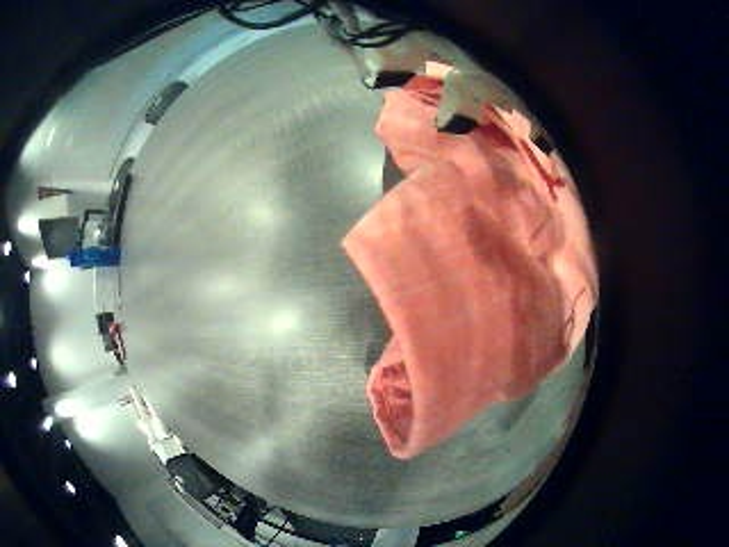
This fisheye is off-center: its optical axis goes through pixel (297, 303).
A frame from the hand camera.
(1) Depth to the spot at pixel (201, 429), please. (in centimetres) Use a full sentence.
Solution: Relative to the camera, the spot at pixel (201, 429) sits at a depth of 22.9 centimetres.
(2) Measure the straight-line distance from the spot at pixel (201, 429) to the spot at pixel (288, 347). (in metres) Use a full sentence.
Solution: The straight-line distance between the spot at pixel (201, 429) and the spot at pixel (288, 347) is 0.268 metres.
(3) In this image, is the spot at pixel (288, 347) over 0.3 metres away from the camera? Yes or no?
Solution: no
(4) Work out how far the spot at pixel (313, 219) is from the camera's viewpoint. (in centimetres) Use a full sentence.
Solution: The spot at pixel (313, 219) is at a depth of 10.4 centimetres.
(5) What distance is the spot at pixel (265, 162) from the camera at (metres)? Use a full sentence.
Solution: The camera is separated from the spot at pixel (265, 162) by 0.115 metres.
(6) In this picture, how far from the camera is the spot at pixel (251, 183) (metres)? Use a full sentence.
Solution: The spot at pixel (251, 183) sits 0.123 metres from the camera.
